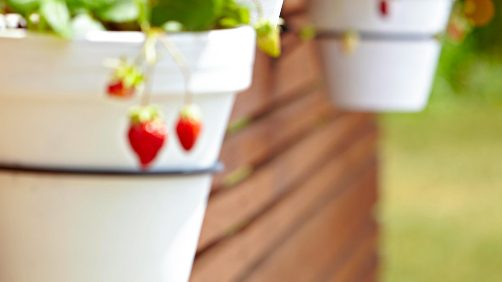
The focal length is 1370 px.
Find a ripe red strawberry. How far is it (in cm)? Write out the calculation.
Location: (147, 133)
Opposite edges: (147, 105), (147, 165)
Apparent size = 165 - 105 = 60 px
True size ~ 2.9 cm
Distance = focal length * true size / apparent size = 1370 * 2.9 / 60 = 66.2 cm
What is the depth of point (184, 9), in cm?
69.3
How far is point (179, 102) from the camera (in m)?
0.695
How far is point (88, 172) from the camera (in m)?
0.691
